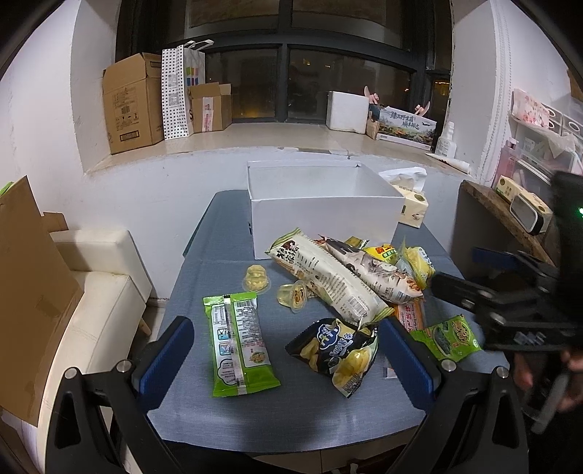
the surface at (132, 202) / the black-and-yellow crisp bag at (339, 352) distance: 77.0 cm
the black-and-yellow crisp bag at (339, 352) distance from lens: 22.8 cm
more distant: the heaped snack packets at (346, 277) or the open white cardboard box at (321, 219): The open white cardboard box
the surface at (284, 431)-to-flat green-and-white packet at (238, 343) depth gap: 6.9 cm
